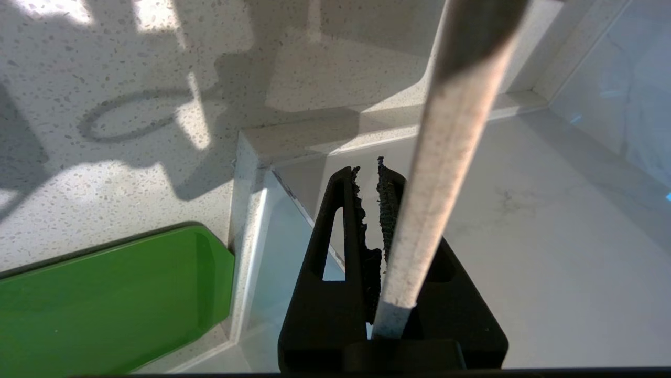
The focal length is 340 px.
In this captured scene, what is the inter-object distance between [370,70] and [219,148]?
177 millimetres

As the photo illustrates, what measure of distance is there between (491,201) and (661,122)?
0.475m

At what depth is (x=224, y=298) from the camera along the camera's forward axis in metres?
0.494

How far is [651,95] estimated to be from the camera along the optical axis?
589 mm

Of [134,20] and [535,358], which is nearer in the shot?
[134,20]

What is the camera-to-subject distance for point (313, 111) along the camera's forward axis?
356 millimetres

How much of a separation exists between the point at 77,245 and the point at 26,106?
14.6 centimetres

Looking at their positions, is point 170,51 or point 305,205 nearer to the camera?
point 170,51

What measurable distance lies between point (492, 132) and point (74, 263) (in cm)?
53.9

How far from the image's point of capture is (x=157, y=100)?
0.253m

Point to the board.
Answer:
(451, 147)

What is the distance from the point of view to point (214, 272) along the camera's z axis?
1.433 feet

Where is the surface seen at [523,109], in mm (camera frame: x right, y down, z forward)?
(341, -147, 598)

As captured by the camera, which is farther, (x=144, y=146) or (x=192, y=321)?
(x=192, y=321)

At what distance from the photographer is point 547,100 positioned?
0.670 m

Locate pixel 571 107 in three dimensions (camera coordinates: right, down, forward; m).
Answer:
(0.487, -0.173, 0.680)

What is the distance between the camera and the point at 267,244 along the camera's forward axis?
383 millimetres

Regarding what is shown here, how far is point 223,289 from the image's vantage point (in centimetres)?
47.7

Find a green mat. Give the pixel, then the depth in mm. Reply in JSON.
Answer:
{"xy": [105, 294], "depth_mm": 358}
